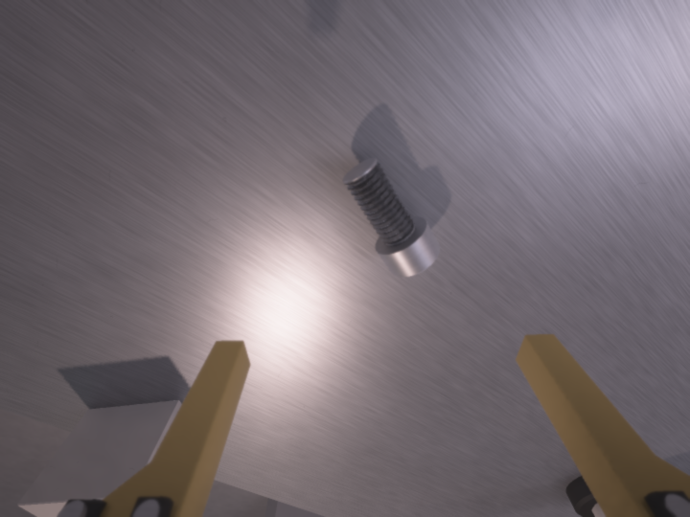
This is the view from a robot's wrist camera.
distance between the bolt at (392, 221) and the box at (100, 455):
28.8 centimetres.
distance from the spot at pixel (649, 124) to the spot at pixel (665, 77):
2.1 centimetres.
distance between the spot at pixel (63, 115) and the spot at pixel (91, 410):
26.0 centimetres.
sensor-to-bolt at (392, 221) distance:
15.5 centimetres.
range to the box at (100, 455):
24.1 centimetres.
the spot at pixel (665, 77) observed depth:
14.1 centimetres.
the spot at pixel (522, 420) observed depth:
28.8 centimetres.
